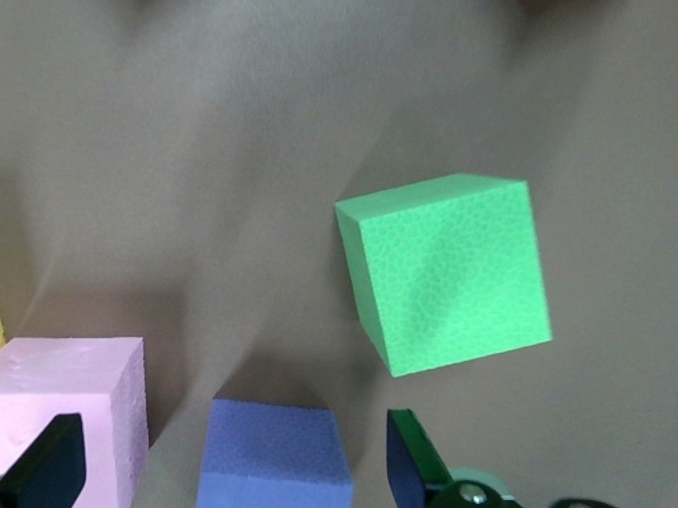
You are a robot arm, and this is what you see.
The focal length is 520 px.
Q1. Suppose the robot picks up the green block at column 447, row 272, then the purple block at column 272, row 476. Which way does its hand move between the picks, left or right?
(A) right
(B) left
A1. (B)

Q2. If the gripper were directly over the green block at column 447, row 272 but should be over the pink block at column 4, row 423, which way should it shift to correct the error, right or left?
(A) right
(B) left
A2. (B)

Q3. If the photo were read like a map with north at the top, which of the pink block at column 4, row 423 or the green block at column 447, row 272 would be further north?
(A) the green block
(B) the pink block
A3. (A)

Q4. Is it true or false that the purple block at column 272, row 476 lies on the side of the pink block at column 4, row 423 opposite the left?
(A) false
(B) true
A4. (B)

